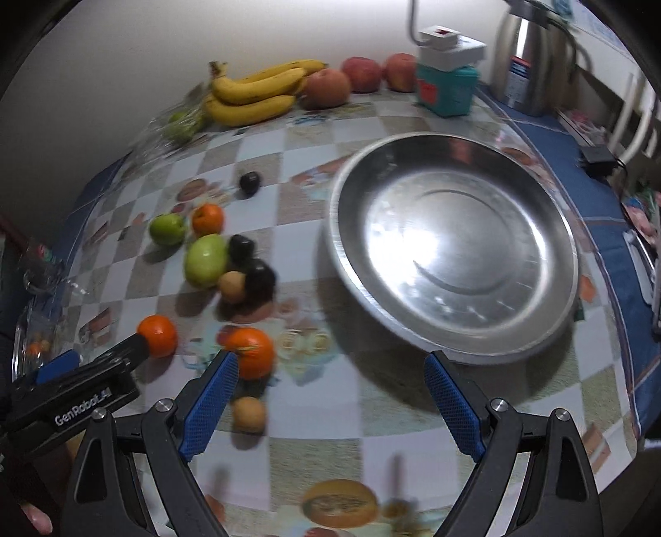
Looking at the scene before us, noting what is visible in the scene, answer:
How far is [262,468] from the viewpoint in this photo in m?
0.145

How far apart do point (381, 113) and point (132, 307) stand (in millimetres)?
415

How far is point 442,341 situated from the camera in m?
0.150

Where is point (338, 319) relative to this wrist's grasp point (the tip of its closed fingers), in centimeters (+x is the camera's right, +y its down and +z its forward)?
(0.5, -1.0, 6.0)

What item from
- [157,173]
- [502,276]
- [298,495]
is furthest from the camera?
[157,173]

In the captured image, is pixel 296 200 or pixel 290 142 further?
pixel 290 142

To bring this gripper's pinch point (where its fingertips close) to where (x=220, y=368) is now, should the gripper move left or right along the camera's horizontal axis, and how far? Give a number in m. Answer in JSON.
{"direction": "left", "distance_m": 0.047}

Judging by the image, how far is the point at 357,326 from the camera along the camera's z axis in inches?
7.27

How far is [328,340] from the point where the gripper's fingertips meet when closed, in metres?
0.054

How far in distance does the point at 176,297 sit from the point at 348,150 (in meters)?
0.251

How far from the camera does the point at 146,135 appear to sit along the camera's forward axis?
1.247 feet

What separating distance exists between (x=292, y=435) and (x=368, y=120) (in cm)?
37.3

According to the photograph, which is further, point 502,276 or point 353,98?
point 353,98

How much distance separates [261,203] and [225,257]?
7.8 cm

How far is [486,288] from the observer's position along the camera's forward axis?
0.180 m

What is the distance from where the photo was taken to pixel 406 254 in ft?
0.667

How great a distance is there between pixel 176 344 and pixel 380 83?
48.8 cm

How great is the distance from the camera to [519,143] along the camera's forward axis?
25.1 centimetres

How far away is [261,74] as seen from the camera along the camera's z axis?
314mm

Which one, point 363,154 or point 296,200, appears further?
point 296,200

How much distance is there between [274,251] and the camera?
225mm

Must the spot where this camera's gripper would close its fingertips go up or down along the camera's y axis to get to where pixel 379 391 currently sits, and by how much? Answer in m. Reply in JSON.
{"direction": "down", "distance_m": 0.038}

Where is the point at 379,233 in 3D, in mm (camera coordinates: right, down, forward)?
(43, -44, 214)

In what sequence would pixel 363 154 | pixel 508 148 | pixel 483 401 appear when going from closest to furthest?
pixel 483 401 → pixel 363 154 → pixel 508 148

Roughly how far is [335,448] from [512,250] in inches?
8.81

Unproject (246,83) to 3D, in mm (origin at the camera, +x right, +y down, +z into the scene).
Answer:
(-137, -329, 302)

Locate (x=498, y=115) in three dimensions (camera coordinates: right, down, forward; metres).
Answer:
(0.290, -0.289, 0.288)
